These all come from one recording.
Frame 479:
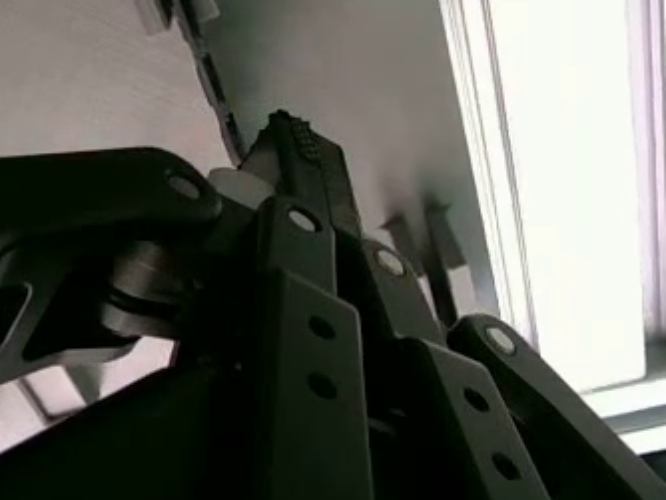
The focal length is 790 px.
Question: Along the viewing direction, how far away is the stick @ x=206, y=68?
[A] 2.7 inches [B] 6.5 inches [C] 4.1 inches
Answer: B

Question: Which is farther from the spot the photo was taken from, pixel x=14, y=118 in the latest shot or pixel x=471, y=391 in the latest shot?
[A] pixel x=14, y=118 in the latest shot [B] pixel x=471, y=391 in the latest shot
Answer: A

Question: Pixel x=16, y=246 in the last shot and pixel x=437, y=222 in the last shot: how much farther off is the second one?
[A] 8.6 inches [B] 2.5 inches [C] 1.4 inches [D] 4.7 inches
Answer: D

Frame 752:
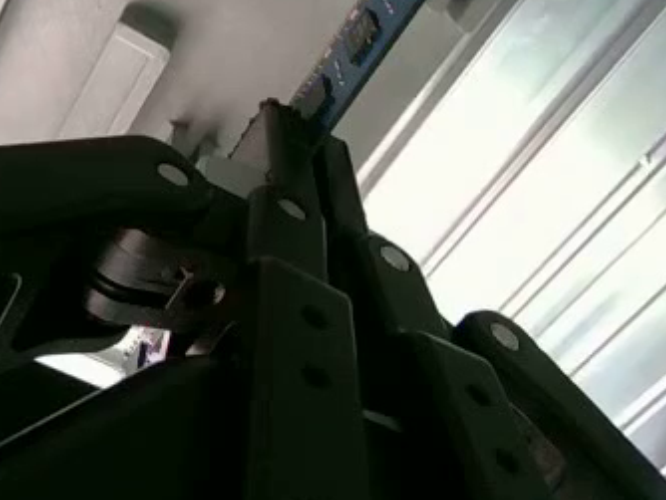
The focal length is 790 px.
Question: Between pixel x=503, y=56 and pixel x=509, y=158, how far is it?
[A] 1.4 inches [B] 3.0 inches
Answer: A

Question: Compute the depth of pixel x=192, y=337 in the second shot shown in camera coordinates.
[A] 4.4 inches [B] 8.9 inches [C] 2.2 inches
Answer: A

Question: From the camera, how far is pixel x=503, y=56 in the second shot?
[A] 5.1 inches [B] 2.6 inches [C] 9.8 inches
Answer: C

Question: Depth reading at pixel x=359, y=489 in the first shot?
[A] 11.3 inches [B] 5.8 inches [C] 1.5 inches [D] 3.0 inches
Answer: D

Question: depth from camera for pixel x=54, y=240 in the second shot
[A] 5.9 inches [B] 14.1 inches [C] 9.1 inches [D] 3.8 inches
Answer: D

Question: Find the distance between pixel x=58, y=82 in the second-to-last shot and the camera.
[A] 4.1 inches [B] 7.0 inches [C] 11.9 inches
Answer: B

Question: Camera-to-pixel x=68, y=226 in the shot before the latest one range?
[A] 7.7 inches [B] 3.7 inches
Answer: B

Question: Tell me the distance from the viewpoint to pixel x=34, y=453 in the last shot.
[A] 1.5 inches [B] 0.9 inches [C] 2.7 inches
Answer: C

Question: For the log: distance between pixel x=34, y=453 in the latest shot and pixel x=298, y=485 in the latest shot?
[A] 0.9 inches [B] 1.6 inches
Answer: A

